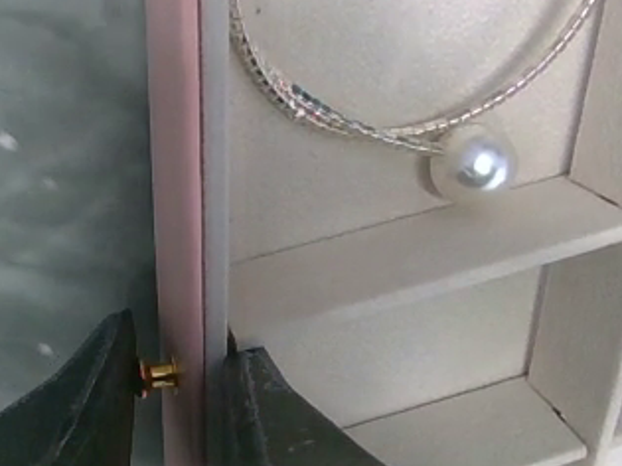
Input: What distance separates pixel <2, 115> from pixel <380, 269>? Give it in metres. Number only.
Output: 0.074
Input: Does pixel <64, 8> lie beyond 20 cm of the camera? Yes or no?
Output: No.
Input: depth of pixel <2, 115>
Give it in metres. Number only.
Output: 0.129
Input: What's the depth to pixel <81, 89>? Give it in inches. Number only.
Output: 5.2
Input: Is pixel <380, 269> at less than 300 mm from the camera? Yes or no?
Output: Yes.
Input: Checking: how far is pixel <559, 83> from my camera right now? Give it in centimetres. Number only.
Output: 16.1
